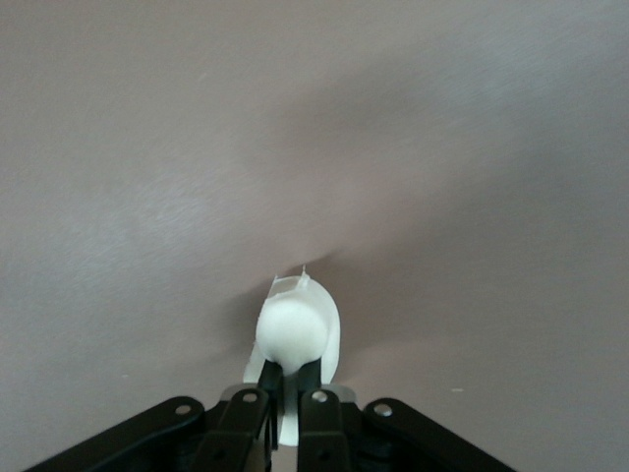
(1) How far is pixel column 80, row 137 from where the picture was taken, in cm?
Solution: 16.2cm
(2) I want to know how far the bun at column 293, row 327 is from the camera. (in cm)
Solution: 14.2cm
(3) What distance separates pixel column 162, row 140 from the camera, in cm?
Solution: 16.2cm
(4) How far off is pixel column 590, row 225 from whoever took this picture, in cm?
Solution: 16.9cm
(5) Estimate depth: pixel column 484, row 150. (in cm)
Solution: 16.3cm
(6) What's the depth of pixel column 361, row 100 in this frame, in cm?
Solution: 16.0cm
